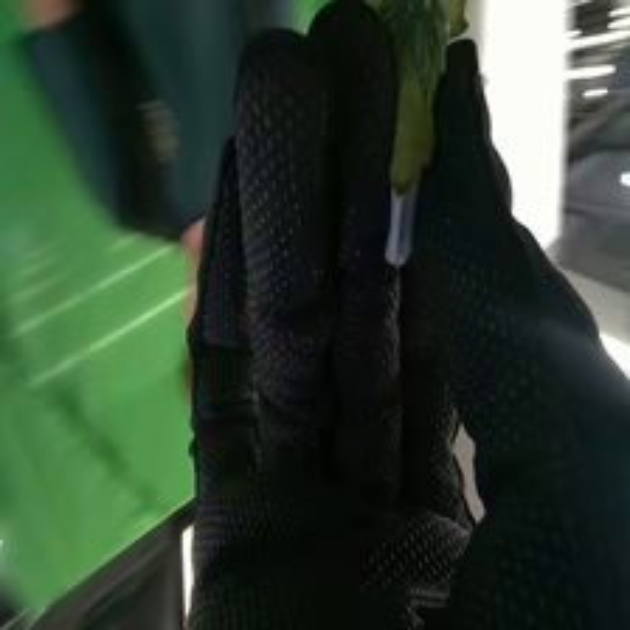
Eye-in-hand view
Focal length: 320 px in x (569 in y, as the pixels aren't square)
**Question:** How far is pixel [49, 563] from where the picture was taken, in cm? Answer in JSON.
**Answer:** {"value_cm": 119.2}

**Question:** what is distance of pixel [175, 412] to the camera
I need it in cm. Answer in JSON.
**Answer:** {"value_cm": 131.1}

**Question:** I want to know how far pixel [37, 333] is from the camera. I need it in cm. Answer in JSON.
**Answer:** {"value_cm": 104.8}

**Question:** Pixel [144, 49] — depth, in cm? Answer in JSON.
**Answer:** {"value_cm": 59.8}

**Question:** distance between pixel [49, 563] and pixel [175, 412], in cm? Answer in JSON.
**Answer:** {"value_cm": 53.7}

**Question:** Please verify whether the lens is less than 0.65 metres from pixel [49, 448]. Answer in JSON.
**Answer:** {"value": false}

